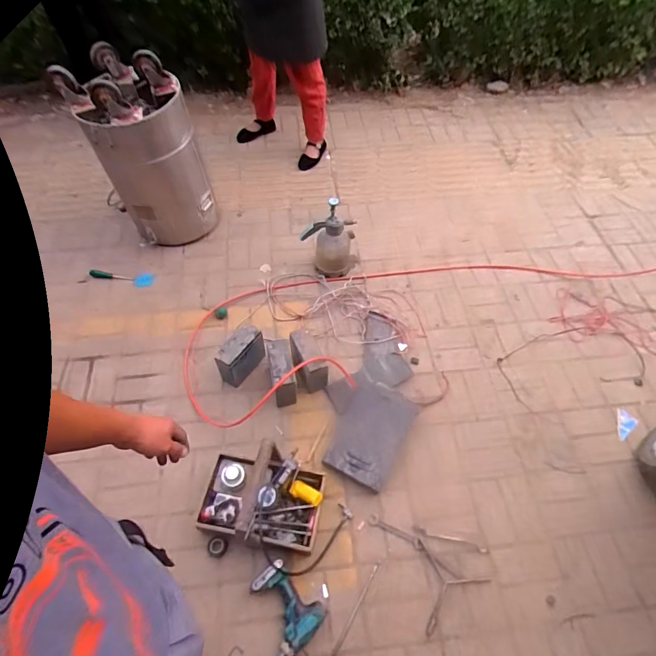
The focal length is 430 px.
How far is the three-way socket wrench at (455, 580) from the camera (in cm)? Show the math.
Edges: (427, 534), (427, 638)
True size parallel to the image plane: about 30.1 cm
Size in the image = 638 - 534 = 104 px
Depth = focal length * true size / size in the image = 430 * 30.1 / 104 = 124.5 cm
